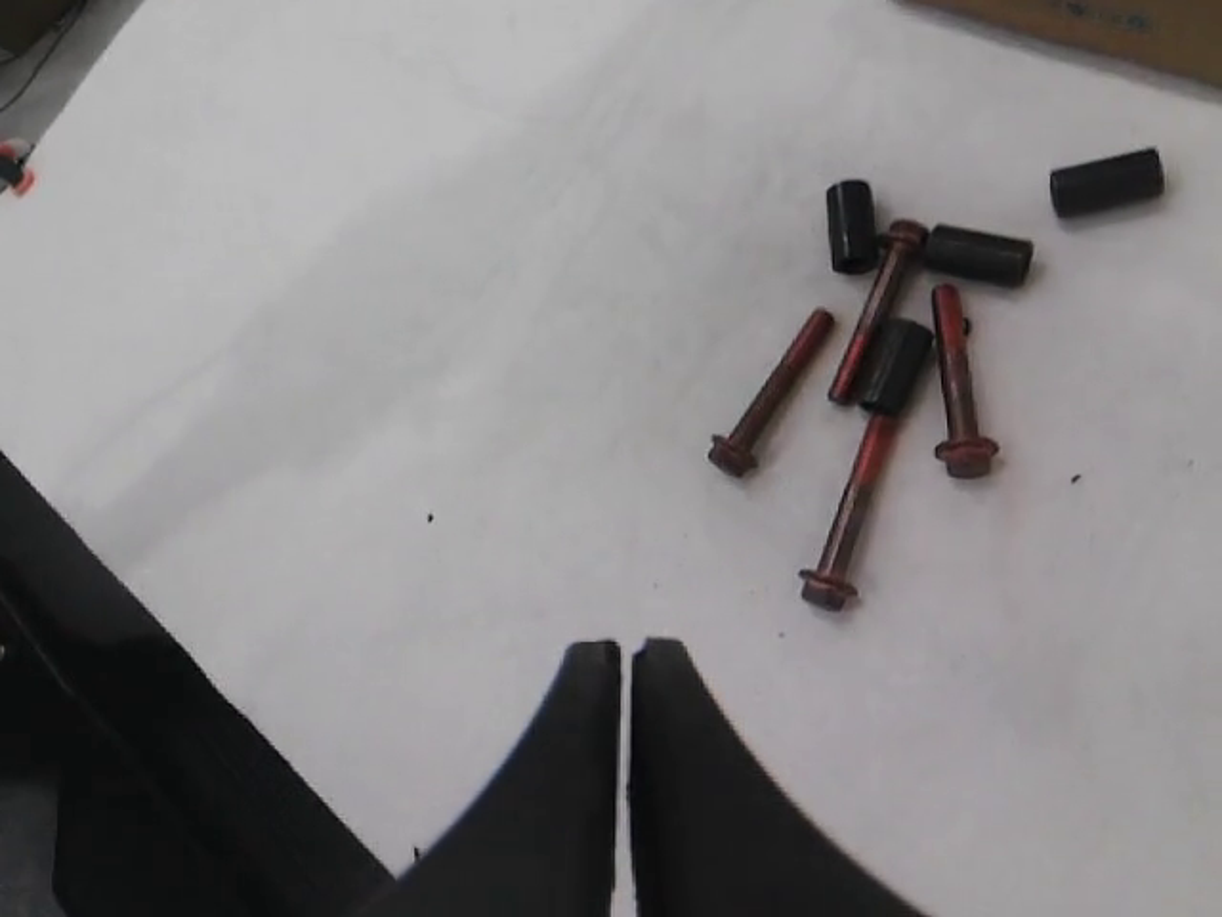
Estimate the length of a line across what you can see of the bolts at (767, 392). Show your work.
Actual span ≈ 7.1 cm
Endpoints: (723, 472), (812, 311)
Span in the image = √((812 − 723)² + (472 − 311)²) = 184 px
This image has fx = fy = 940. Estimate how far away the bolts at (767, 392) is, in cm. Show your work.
Depth = focal length × actual span / span in the image = 940 × 7.1 / 184 = 36.3 cm
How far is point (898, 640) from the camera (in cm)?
31.7
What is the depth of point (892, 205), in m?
0.369
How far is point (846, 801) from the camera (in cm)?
30.9
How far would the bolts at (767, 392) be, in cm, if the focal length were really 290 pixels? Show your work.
Depth = focal length × actual span / span in the image = 290 × 7.1 / 184 = 11.2 cm
